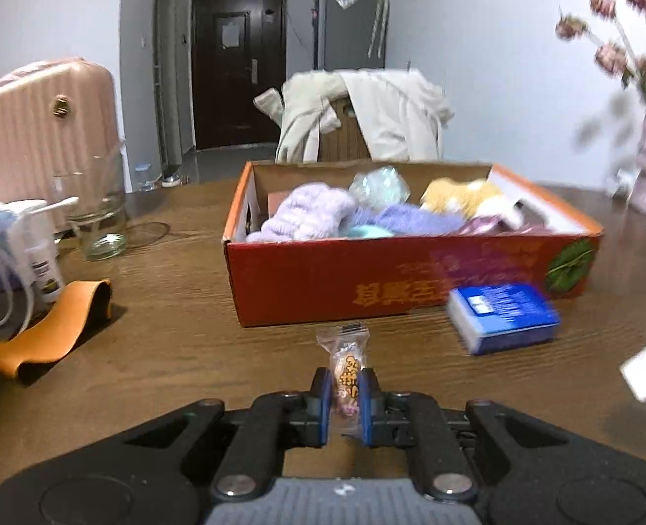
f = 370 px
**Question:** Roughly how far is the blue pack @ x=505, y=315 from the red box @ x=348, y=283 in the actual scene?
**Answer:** 11.5 cm

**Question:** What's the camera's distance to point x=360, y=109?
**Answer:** 104.7 cm

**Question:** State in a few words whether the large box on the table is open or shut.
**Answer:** Open at the top

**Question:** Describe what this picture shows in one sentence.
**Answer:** A black gripper reaches over a wooden table toward a small clear-wrapped item, with a red box of soft, colourful bundles, a blue pack, a glass and a pink suitcase beyond, and pale clothing draped over a chair behind the table.

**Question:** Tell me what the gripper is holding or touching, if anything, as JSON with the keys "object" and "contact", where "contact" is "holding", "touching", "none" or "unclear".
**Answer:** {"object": "small clear plastic packet with a pinkish item inside", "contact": "unclear"}

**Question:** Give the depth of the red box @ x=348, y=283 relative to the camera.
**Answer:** 25.7 cm

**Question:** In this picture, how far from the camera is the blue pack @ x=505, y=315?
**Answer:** 23.8 cm

